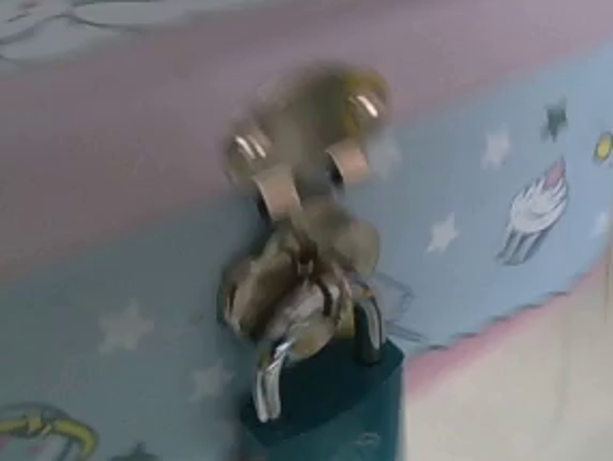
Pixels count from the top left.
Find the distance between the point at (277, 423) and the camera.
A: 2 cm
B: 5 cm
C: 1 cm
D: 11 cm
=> D: 11 cm
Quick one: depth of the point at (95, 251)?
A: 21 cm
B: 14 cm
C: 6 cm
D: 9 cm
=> D: 9 cm
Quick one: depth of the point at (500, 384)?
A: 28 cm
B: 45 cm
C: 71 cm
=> A: 28 cm
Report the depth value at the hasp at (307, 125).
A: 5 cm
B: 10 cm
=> B: 10 cm
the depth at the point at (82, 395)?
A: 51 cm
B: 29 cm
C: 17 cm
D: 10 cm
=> D: 10 cm
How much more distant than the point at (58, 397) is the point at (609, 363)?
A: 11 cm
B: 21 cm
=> B: 21 cm
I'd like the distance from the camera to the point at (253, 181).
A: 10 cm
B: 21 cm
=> A: 10 cm
